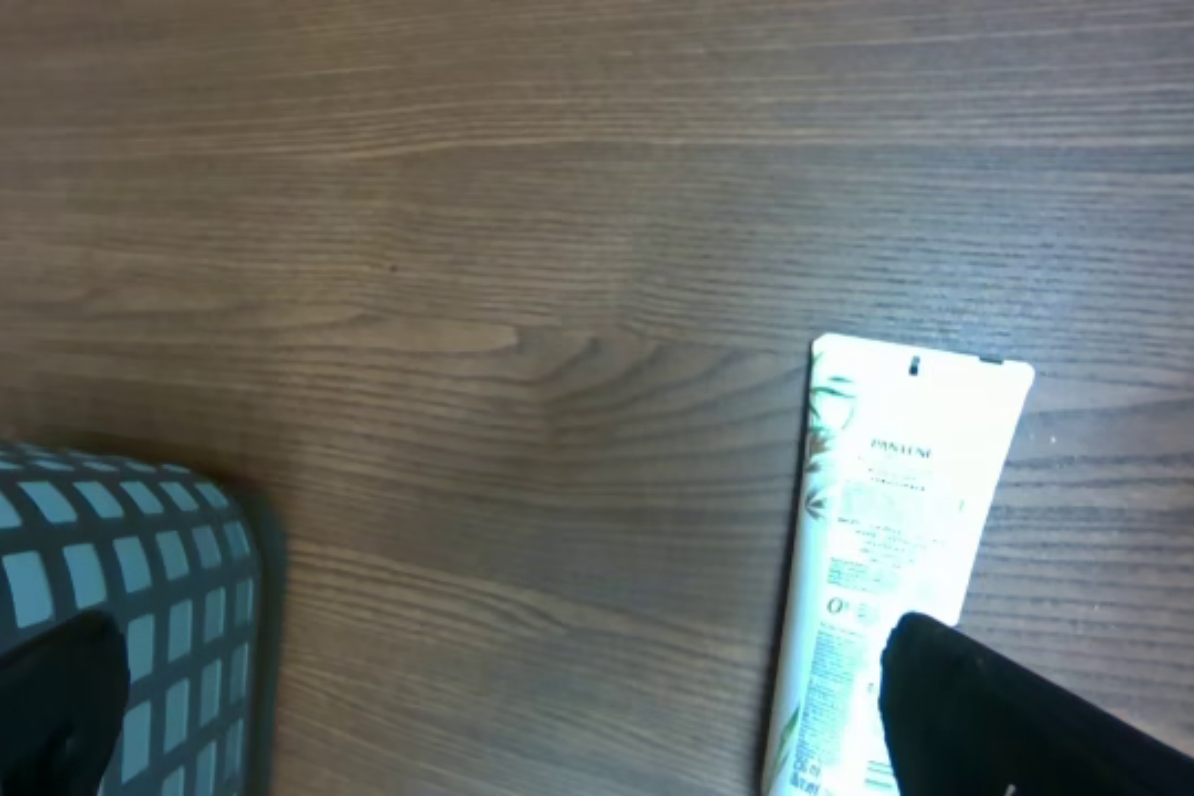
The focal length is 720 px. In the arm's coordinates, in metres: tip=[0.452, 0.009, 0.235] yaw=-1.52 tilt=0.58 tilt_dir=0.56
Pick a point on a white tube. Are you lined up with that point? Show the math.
White tube: pixel (916, 407)
Where the gripper would land: (655, 499)
Offset right in the image ≈ 0.103 m
Offset up in the image ≈ 0.041 m
Image right, in the arm's axes = (cos(yaw), sin(yaw)) = (cos(-1.52), sin(-1.52)) = (0.051, -0.999)
Image up, in the arm's axes = (-sin(yaw), cos(yaw)) = (0.999, 0.051)
Move = offset right × image right + offset up × image up = 0.103 × (0.051, -0.999) + 0.041 × (0.999, 0.051) = (0.046, -0.101) m
Goal = tip + move = (0.452, 0.009) + (0.046, -0.101) = (0.498, -0.092) m
Length of the move = √(0.046² + (-0.101)²) = 0.111 m
Lined up (within 0.02 m)? 0.111 ≥ 0.02, so no
